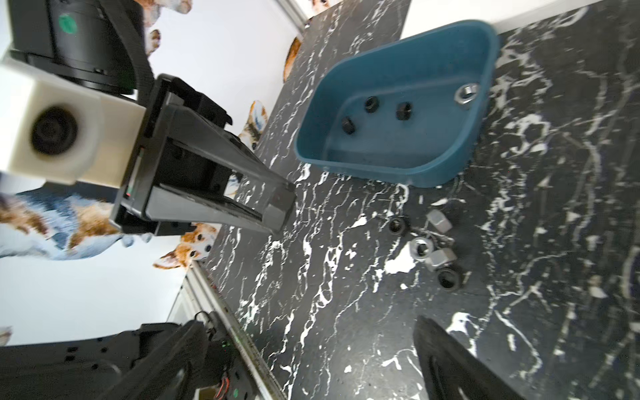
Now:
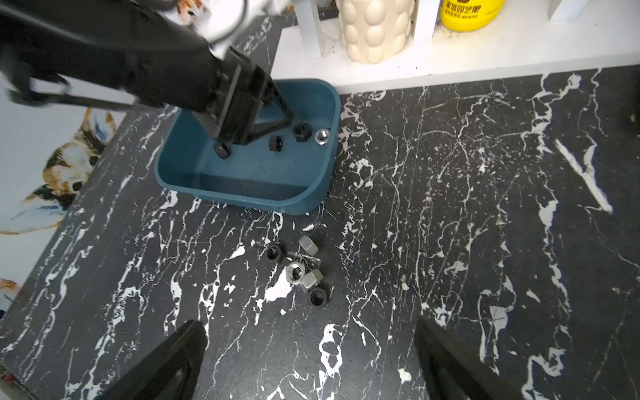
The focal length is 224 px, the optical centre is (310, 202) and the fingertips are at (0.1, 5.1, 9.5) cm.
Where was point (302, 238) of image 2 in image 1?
[430, 212]
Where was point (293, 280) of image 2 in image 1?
[417, 256]
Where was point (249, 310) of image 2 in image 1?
[368, 277]
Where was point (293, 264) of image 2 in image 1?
[419, 240]
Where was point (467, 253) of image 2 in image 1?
out of view
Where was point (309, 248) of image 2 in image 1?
[439, 225]
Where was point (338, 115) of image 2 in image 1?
[492, 63]
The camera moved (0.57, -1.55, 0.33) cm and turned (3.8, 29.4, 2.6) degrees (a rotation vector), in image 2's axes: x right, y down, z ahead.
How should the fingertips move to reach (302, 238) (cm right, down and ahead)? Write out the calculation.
Match in image 1: (430, 212)
Lens distortion: small, but non-square pixels can throw off triangulation
Depth by eye ≈ 25.7 cm
Right of the camera ≈ -1.0 cm
Down from the camera ≈ 3.8 cm
Offset = (right, down, depth) − fingertips = (-1.0, 3.8, 25.7) − (0.1, 5.1, 9.5) = (-1.1, -1.3, 16.2) cm
Between the fingers? no
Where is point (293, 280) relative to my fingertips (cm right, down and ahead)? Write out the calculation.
Match in image 1: (417, 256)
Lens distortion: small, but non-square pixels can throw off triangulation
Depth by eye ≈ 25.6 cm
Right of the camera ≈ -2.0 cm
Down from the camera ≈ 8.2 cm
Offset = (right, down, depth) − fingertips = (-2.0, 8.2, 25.6) − (0.1, 5.1, 9.5) = (-2.1, 3.1, 16.1) cm
Between the fingers? no
